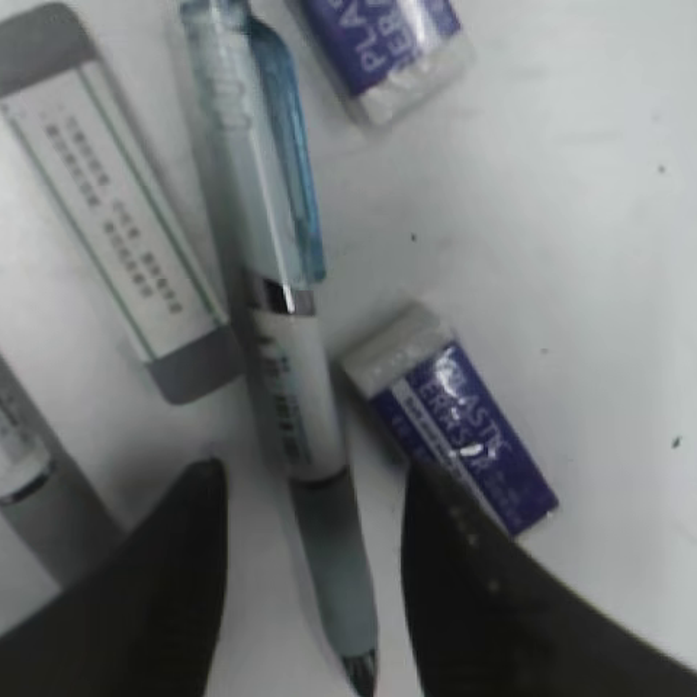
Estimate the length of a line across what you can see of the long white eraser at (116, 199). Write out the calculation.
True size ≈ 1.5 cm
Edges: (71, 226), (156, 177)
Apparent size = √((156 - 71)² + (226 - 177)²) = 98 px
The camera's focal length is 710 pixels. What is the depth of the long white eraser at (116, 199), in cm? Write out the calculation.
Distance from the camera = focal length × true size / apparent size = 710 × 1.5 / 98 = 10.9 cm
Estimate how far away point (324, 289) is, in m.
0.128
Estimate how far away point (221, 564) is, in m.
0.111
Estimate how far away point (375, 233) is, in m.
0.127
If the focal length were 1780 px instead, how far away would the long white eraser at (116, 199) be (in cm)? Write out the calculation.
Distance from the camera = focal length × true size / apparent size = 1780 × 1.5 / 98 = 27.2 cm
